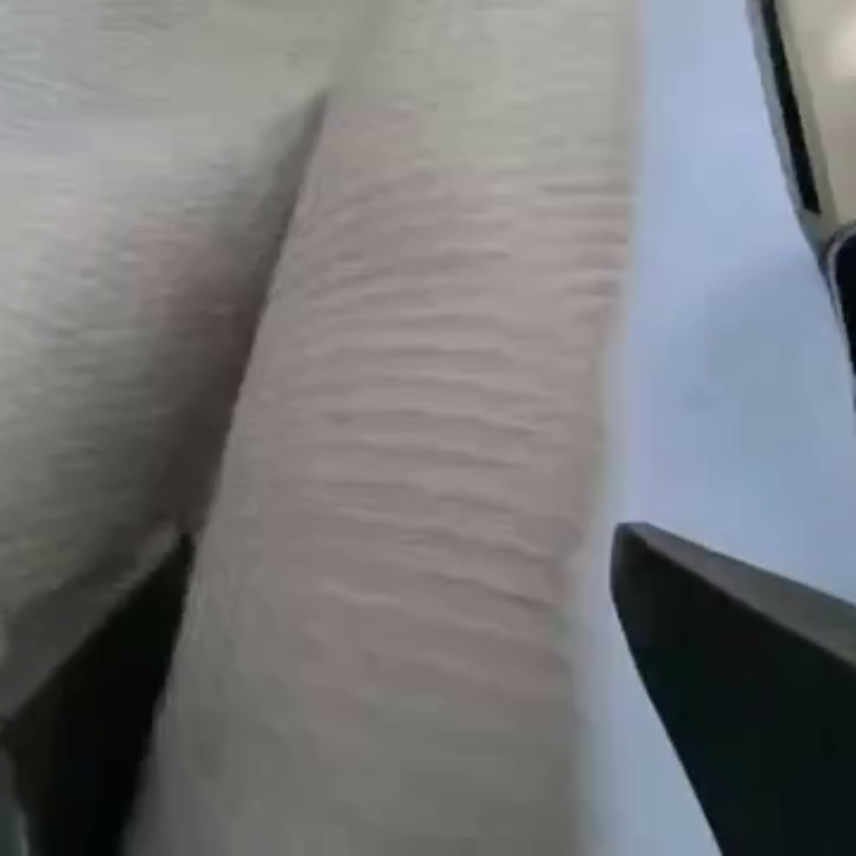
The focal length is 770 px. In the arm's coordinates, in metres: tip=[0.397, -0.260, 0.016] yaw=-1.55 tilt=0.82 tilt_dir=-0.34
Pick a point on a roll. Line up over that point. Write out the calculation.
Roll: pixel (395, 476)
Spot straight below the gripper: (401, 570)
Gap right in the picture ≈ -0.009 m
Gap up in the picture ≈ 0.006 m
Picture right, in the arm's axes = (cos(yaw), sin(yaw)) = (cos(-1.55), sin(-1.55)) = (0.021, -1.000)
Picture up, in the arm's axes = (-sin(yaw), cos(yaw)) = (1.000, 0.021)
Move = gap right · picture right + gap up · picture up = -0.009 · (0.021, -1.000) + 0.006 · (1.000, 0.021) = (0.006, 0.009) m
Target = tip + move = (0.397, -0.260) + (0.006, 0.009) = (0.403, -0.251) m
Distance to move = √(0.006² + 0.009²) = 0.011 m
Lined up to begin with (within 0.02 m)? 0.011 < 0.02, so yes
